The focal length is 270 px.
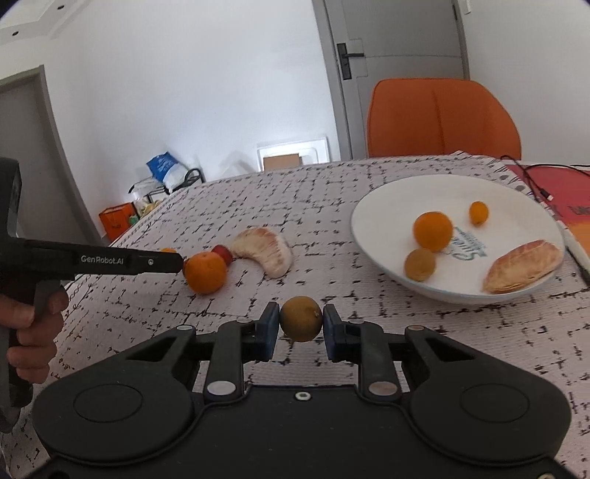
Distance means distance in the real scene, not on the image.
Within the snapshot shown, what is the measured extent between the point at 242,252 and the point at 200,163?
1.827 m

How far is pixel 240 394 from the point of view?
55mm

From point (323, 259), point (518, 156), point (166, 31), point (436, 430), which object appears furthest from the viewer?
point (166, 31)

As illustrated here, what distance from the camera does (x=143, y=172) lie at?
1972 millimetres

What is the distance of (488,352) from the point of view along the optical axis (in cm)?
14.3

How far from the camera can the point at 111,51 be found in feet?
4.514

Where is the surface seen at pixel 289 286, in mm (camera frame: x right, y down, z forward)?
(-11, 39, 243)

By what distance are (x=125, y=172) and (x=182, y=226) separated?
2.161 metres

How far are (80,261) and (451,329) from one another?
0.249 metres

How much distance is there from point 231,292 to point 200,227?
168 millimetres

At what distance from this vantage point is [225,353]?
7.3 centimetres

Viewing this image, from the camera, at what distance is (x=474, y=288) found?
18.6 cm

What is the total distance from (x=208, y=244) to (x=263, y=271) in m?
0.099

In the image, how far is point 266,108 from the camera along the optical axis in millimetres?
1597

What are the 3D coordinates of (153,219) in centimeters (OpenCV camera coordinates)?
(-27.8, -4.5, 46.4)

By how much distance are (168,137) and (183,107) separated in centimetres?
27.8

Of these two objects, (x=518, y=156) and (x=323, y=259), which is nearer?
(x=323, y=259)

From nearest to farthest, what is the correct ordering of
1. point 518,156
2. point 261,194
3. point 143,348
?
point 143,348, point 261,194, point 518,156

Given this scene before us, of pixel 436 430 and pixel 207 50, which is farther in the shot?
pixel 207 50

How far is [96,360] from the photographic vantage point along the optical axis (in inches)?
7.58

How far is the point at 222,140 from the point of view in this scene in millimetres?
1758

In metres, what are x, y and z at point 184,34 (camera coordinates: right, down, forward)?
(-0.792, -1.407, 1.330)

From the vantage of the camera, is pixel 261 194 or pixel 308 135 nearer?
pixel 261 194
